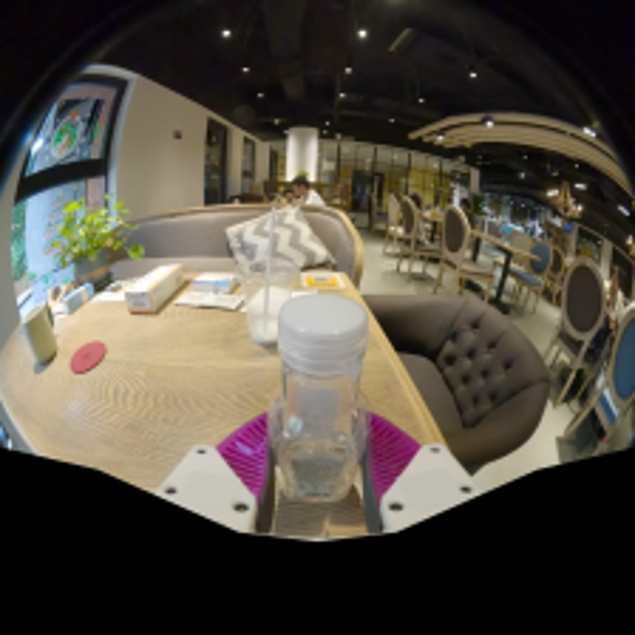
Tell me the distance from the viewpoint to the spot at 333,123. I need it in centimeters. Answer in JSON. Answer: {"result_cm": 425.1}
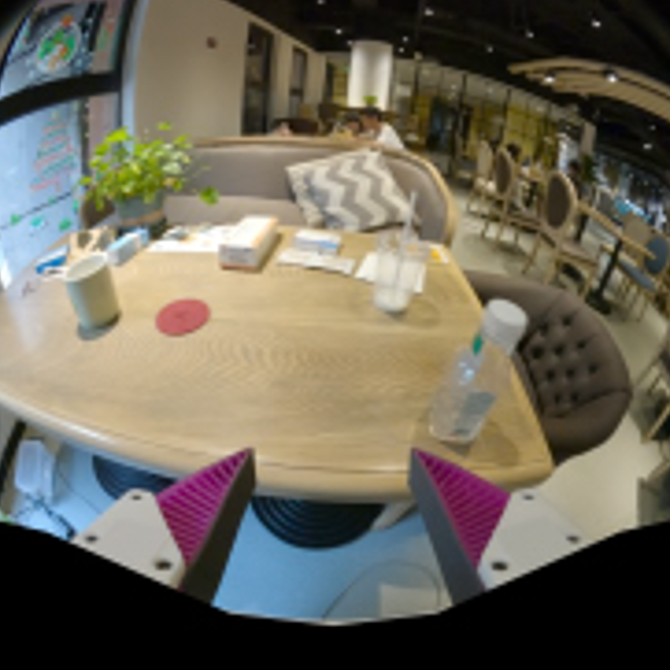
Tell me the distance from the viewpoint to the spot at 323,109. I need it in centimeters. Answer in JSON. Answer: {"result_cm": 377.0}
